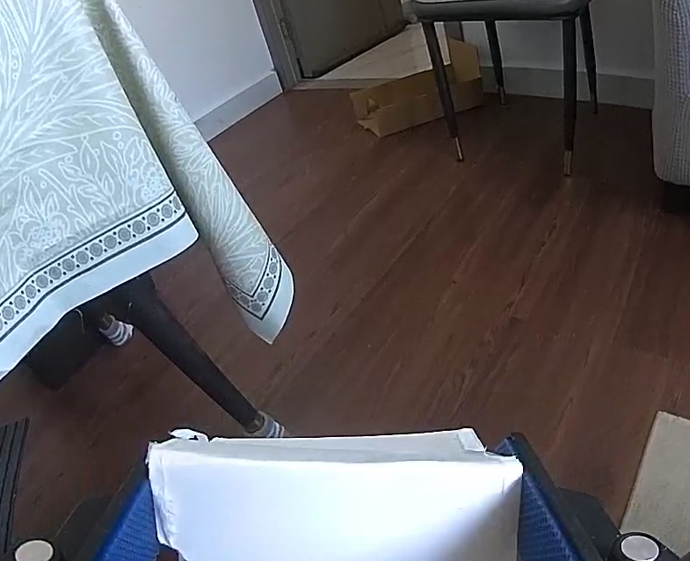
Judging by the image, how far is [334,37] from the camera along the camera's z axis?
230.3 cm

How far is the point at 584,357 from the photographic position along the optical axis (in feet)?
2.60

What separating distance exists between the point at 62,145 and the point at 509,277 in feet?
2.65

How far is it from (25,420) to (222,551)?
1.14 m

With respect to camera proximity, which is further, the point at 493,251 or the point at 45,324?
the point at 493,251

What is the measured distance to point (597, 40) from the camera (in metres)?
1.33

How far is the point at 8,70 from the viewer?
12.90 inches

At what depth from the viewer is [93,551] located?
0.07 m

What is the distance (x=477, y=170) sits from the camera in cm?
130.8

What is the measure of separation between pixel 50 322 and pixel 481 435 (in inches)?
23.02

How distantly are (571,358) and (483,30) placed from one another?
117.2 cm

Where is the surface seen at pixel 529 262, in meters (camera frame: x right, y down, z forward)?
(0.354, -0.036, 0.996)

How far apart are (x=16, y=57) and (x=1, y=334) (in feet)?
0.72

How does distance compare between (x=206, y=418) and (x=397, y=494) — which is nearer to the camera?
(x=397, y=494)

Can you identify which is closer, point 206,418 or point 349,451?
point 349,451

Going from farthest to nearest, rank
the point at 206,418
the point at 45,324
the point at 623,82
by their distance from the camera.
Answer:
the point at 623,82, the point at 206,418, the point at 45,324

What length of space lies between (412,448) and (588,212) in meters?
1.10

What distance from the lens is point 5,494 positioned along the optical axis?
0.84 m

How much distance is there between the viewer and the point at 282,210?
1395mm

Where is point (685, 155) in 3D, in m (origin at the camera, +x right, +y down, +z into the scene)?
(0.638, -0.240, 0.850)

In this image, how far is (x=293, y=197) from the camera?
142.8 cm

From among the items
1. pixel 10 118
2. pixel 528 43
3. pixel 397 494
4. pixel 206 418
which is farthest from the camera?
pixel 528 43

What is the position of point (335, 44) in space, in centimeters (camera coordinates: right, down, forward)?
(-4.1, -108.5, 231.7)
